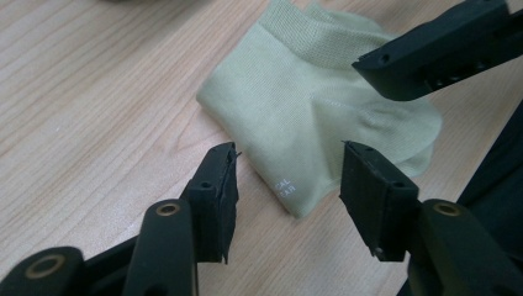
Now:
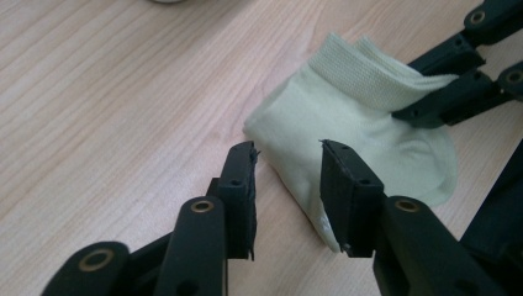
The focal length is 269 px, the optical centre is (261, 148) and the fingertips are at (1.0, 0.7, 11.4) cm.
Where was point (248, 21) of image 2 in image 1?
[203, 24]
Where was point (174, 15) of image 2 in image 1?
[121, 14]
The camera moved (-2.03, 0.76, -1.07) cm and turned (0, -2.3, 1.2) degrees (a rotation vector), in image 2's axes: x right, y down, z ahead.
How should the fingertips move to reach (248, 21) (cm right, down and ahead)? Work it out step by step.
Same point in image 1: (203, 24)
Lens distortion: small
With the camera's turn undone = (203, 24) rotated by (0, 2.3, -1.2) degrees = (212, 26)
Disparity in x = 212 − 248 = -36 px
Pixels from centre = 212 − 261 = -49 px
Depth = (focal length × move right − pixels from centre × move ahead) ÷ disparity = (269 × (-2.03) − (-49) × (-1.07)) ÷ (-36) = (-546.07 − 52.43) ÷ (-36) = -598.5 ÷ (-36) = 16.6 cm
Right of the camera = (x − centre x) × depth ÷ focal length = (248 − 261) × 16.6 ÷ 269 = -0.8 cm
Down from the camera = (y − centre y) × depth ÷ focal length = (21 − 148) × 16.6 ÷ 269 = -7.8 cm
From the fingertips = (right, down, depth) − fingertips = (-0.8, -7.8, 16.6) − (1.0, 0.7, 11.4) = (-1.8, -8.5, 5.2) cm
Would the fingertips close on that exact spot? no
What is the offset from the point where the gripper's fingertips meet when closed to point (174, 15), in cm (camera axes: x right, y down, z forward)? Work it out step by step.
Same point in image 1: (121, 14)
Lens distortion: small
With the camera's turn undone = (121, 14) rotated by (0, 2.3, -1.2) degrees = (132, 19)
Disparity in x = 132 − 174 = -42 px
Pixels from centre = 132 − 261 = -129 px
Depth = (focal length × move right − pixels from centre × move ahead) ÷ disparity = (269 × (-2.03) − (-129) × (-1.07)) ÷ (-42) = (-546.07 − 138.03) ÷ (-42) = -684.1 ÷ (-42) = 16.3 cm
Right of the camera = (x − centre x) × depth ÷ focal length = (174 − 261) × 16.3 ÷ 269 = -5.3 cm
Down from the camera = (y − centre y) × depth ÷ focal length = (15 − 148) × 16.3 ÷ 269 = -8.1 cm
From the fingertips = (right, down, depth) − fingertips = (-5.3, -8.1, 16.3) − (1.0, 0.7, 11.4) = (-6.3, -8.8, 4.9) cm
Would the fingertips close on that exact spot? no
